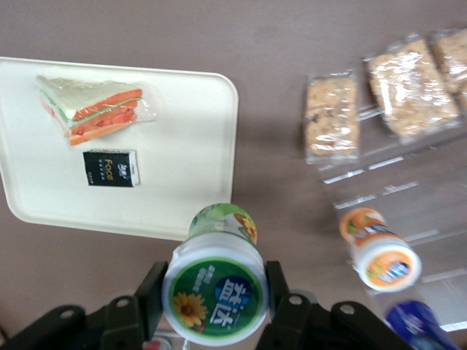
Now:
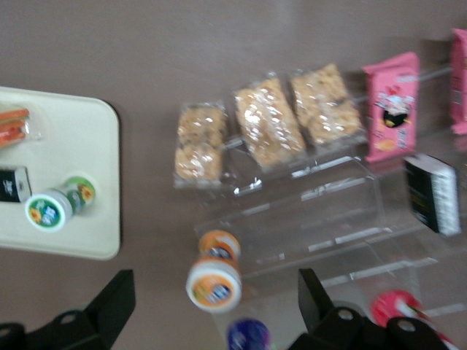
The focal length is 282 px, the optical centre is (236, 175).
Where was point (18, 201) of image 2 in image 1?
[129, 185]
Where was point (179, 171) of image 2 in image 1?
[313, 146]
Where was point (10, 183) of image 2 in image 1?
[124, 166]
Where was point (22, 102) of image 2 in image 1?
[136, 81]
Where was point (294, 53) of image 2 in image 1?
[438, 11]
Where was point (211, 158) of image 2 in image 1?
[349, 130]
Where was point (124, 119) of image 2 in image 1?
[241, 94]
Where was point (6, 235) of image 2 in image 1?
[111, 220]
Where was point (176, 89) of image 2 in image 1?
[300, 59]
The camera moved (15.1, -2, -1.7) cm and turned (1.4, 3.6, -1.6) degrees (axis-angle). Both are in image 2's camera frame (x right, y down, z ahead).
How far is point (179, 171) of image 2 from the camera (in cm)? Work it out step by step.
In image 1: (313, 146)
Lens distortion: small
Without the rotation = (313, 146) rotated by (-1.4, -3.6, 1.6) degrees = (295, 155)
Disparity in x = 295 − 179 = 116 px
Pixels from centre = 295 − 236 = 59 px
Depth = (focal length × move right − pixels from centre × move ahead) / disparity = (282 × 15.1 − 59 × (-1.7)) / 116 = (4258.2 − (-100.3)) / 116 = 4358.5 / 116 = 37.6 cm
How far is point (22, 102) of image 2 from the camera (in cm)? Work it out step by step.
In image 1: (136, 81)
Lens distortion: small
Without the rotation = (136, 81) rotated by (-1.4, -3.6, 1.6) degrees = (119, 83)
Disparity in x = 119 − 22 = 97 px
Pixels from centre = 119 − 236 = -117 px
Depth = (focal length × move right − pixels from centre × move ahead) / disparity = (282 × 15.1 − (-117) × (-1.7)) / 97 = (4258.2 − 198.9) / 97 = 4059.3 / 97 = 41.8 cm
